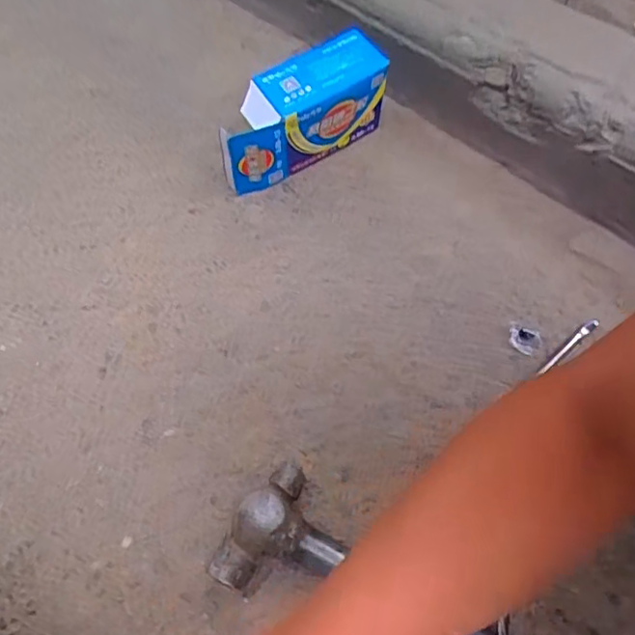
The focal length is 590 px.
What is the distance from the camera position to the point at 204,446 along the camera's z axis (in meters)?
0.57

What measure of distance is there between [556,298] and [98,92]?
24.23 inches

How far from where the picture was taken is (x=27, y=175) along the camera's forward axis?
71.4 cm

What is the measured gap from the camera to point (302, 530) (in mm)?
499

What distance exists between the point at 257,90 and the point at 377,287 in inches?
9.51

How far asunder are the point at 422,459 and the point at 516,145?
355mm

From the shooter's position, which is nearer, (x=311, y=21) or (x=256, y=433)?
(x=256, y=433)

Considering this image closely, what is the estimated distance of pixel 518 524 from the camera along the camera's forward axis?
0.29 meters

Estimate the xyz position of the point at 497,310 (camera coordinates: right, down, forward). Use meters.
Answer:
(0.189, -0.008, 0.625)

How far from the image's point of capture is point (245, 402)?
0.59 m

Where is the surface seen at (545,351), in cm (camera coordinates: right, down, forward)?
(23.1, 3.5, 60.3)

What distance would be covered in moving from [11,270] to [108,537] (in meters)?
0.32

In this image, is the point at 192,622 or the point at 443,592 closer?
the point at 443,592

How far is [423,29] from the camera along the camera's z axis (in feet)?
2.18

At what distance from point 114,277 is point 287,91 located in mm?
271

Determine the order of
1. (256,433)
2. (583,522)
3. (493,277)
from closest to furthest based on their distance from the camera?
(583,522) → (256,433) → (493,277)

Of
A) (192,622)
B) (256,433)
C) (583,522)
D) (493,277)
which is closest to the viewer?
(583,522)

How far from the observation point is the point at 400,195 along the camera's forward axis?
68.5cm

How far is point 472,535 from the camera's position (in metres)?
0.29

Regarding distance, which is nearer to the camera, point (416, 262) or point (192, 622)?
point (192, 622)

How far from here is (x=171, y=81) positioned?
2.574 feet

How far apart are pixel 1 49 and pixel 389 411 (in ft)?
2.30

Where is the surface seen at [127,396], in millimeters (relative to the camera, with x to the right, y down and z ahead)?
(-188, 78, 590)
